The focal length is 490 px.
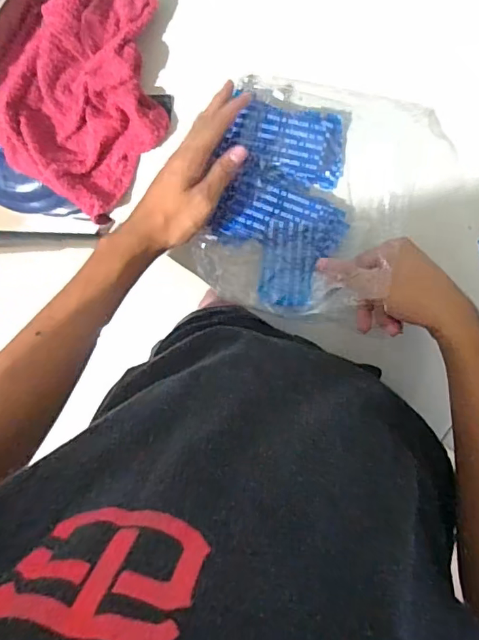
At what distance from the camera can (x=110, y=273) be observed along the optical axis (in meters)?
0.410

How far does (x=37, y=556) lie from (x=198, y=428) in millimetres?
99

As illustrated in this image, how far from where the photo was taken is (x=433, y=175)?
0.463m

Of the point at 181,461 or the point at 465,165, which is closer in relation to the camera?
the point at 181,461

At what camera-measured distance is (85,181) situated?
1.593 ft

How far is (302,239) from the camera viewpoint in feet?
1.545

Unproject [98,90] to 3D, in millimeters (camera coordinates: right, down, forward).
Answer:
(-136, -223, 468)

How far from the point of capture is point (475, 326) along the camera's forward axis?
376 millimetres

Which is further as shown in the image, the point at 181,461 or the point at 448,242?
the point at 448,242

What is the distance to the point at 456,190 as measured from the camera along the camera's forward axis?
1.519 ft

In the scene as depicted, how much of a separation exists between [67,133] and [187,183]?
0.159 metres

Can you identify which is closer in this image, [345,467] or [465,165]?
[345,467]

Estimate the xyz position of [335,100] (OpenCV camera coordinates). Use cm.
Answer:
(9.5, -21.8, 45.9)

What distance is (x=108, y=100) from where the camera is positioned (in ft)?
1.540

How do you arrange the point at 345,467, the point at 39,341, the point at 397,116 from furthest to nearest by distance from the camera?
the point at 397,116 → the point at 39,341 → the point at 345,467

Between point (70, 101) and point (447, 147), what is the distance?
1.246ft

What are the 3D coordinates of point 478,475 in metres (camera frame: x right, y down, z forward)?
(0.176, 0.113, 0.366)

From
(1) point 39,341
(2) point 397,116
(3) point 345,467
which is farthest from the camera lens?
(2) point 397,116

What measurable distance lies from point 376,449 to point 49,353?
0.247 meters

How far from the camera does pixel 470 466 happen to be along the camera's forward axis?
370 mm

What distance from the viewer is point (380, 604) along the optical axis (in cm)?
30.5

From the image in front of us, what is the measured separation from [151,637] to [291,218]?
359 mm

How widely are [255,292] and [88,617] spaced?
31.8 centimetres
